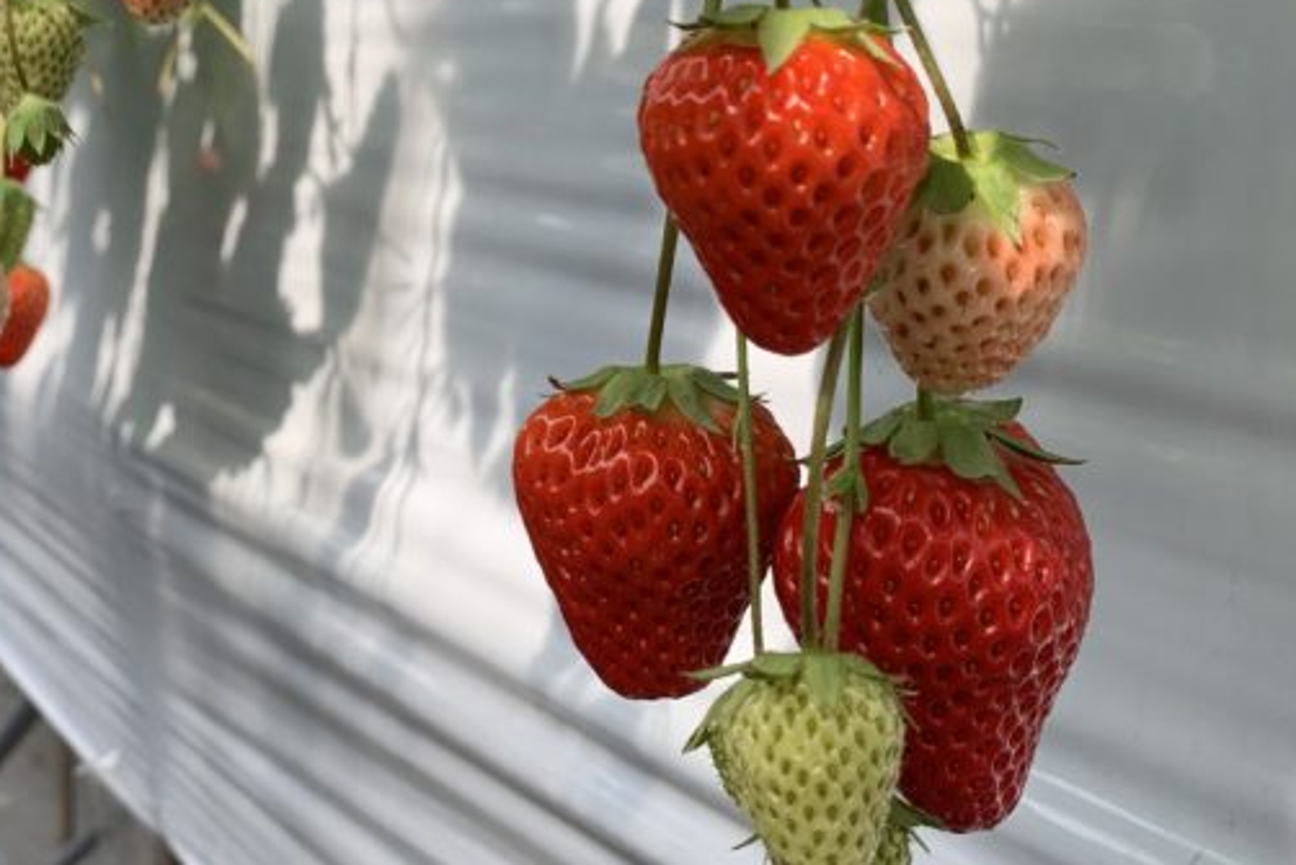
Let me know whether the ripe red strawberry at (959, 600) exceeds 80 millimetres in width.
No
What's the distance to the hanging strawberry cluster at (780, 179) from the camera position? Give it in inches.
Approx. 13 inches
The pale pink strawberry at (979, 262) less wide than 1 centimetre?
No
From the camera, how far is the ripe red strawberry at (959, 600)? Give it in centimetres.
Approx. 36 centimetres
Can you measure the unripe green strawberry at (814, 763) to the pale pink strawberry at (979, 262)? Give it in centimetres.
Approx. 7 centimetres
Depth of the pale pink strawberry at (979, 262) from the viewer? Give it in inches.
Approx. 14 inches
